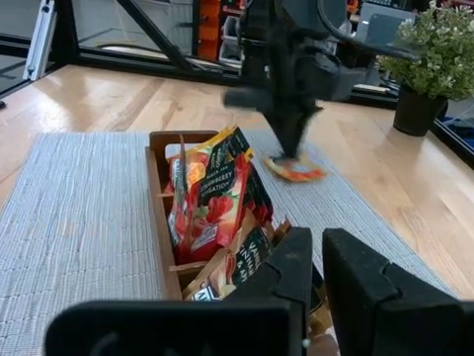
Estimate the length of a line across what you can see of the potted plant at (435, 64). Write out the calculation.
Actual span ≈ 15.7 cm
Endpoints: (406, 20), (459, 99)
Apparent span = √((459 − 406)² + (99 − 20)²) = 95 px
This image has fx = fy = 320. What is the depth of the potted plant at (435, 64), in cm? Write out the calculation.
Depth = focal length × actual span / apparent span = 320 × 15.7 / 95 = 52.9 cm
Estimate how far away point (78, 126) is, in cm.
42.1
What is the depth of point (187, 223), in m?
0.208
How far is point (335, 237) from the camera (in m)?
0.092
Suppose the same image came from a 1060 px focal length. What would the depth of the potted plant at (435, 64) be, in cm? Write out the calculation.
Depth = focal length × actual span / apparent span = 1060 × 15.7 / 95 = 175.2 cm
